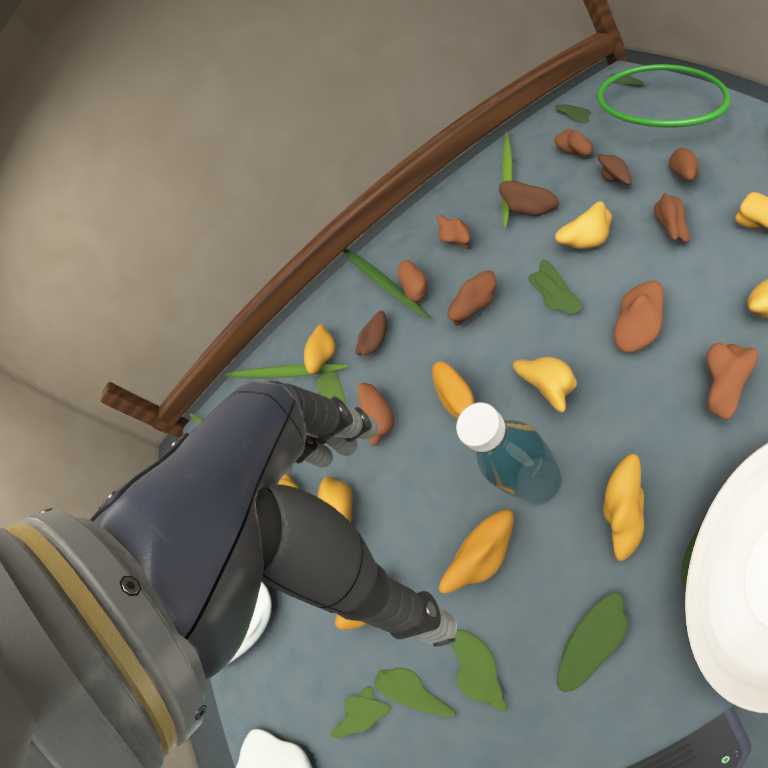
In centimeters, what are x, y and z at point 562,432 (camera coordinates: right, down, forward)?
(20.8, 5.6, 41.4)

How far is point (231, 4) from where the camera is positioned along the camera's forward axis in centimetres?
111.8

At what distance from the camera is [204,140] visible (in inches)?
62.66

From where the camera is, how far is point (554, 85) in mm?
663

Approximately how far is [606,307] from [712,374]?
17.1 centimetres

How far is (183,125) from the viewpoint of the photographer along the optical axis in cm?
148.8

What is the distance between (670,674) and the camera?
224 mm

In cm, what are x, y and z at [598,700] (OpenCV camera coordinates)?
(21.7, 32.0, 25.3)

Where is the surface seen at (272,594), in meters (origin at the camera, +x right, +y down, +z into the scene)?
(-0.184, 0.347, 0.553)

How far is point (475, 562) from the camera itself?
37.1cm

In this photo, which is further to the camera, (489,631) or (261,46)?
(261,46)

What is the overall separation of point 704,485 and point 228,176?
227.0 cm

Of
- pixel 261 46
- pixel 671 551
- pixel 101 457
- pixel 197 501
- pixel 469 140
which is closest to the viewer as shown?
pixel 197 501

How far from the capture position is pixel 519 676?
0.31 meters

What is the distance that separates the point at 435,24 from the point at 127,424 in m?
3.51

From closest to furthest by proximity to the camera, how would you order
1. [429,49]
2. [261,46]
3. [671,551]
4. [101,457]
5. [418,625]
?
[418,625] → [671,551] → [261,46] → [429,49] → [101,457]

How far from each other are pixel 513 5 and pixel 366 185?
1583 mm

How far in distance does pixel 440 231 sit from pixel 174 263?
76.71 inches

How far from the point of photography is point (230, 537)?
0.242ft

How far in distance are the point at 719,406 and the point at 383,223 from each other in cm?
225.2

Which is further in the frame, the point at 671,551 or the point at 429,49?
the point at 429,49

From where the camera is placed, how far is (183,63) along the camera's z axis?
1.25m

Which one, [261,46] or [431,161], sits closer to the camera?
[431,161]
